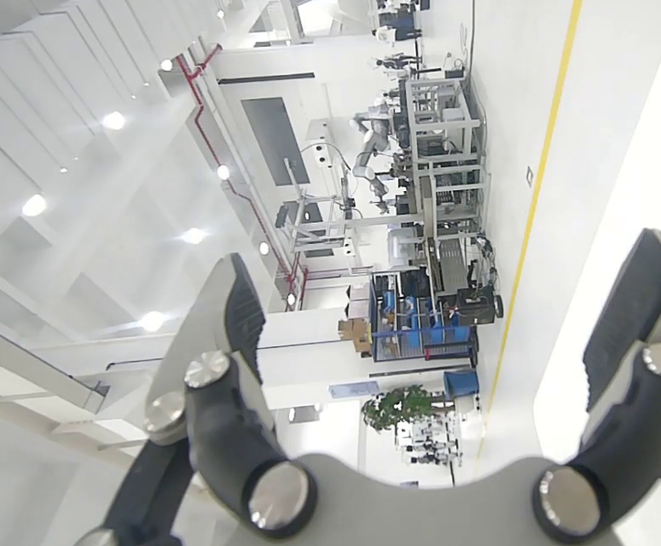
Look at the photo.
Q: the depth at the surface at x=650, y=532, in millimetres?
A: 367 mm
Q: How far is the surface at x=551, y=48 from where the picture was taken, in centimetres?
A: 182.1 cm
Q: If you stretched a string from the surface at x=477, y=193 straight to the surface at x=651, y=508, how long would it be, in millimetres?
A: 4315 mm
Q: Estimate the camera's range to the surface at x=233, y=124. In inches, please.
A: 260.7 in
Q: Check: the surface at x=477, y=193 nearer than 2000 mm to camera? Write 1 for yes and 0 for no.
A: 0
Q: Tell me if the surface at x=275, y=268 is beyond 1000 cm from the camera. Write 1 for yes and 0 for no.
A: 0
